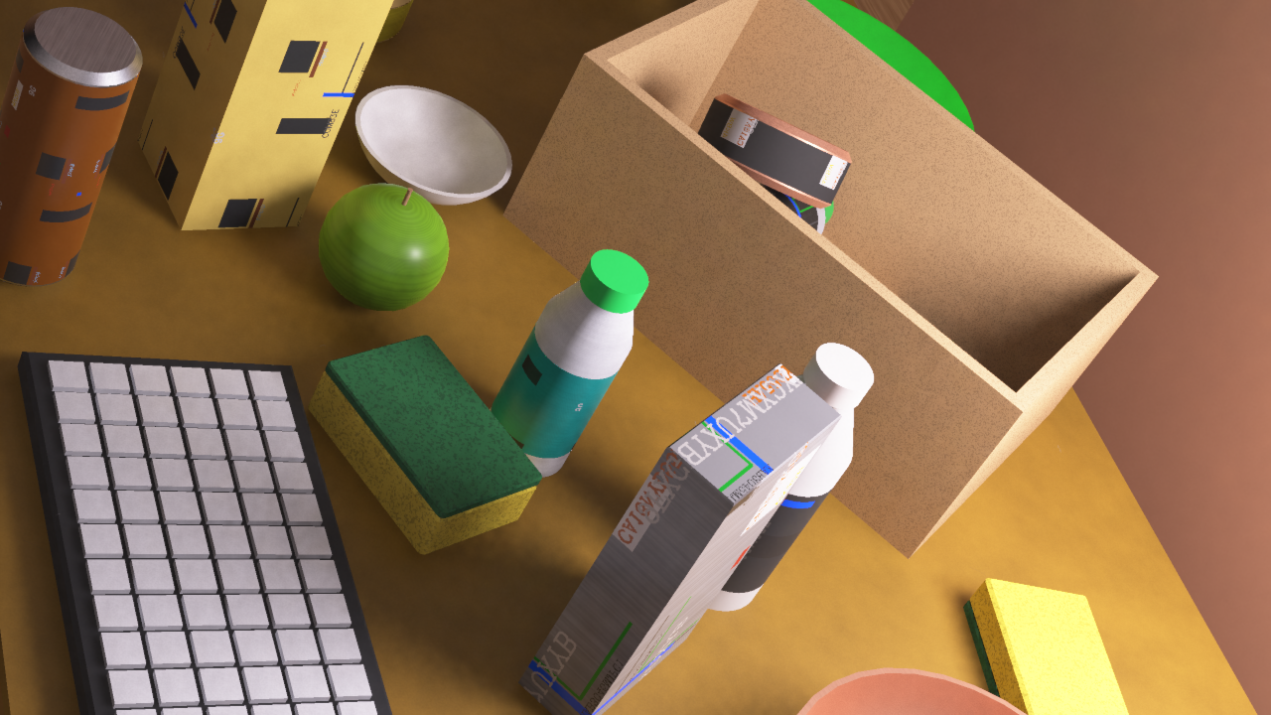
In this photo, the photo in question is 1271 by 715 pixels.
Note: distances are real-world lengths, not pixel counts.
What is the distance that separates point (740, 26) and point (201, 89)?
37.3 centimetres

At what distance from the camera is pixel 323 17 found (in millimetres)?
998

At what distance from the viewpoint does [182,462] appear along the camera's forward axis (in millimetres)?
934

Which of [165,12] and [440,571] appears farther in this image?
[165,12]

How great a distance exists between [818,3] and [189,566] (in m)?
0.751

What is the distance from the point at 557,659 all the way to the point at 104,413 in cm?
23.2

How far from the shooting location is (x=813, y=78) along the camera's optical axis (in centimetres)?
126.5

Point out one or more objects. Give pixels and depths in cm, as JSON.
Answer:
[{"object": "can", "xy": [776, 151], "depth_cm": 112.5}, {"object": "bowl", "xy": [432, 144], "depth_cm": 119.8}]

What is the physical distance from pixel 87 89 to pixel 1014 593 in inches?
21.07

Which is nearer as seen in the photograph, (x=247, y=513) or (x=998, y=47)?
(x=247, y=513)

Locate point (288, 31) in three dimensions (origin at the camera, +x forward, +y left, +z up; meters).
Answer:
(0.994, 0.166, 0.156)

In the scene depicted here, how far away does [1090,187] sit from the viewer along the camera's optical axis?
1.474 metres

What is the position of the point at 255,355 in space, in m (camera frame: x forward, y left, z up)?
(1.025, 0.187, 0.001)

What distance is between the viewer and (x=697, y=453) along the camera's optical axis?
0.850 metres

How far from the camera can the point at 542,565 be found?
100.6cm

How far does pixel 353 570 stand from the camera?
95.4 centimetres

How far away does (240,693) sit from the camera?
2.818 ft

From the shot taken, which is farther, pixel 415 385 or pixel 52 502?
pixel 415 385
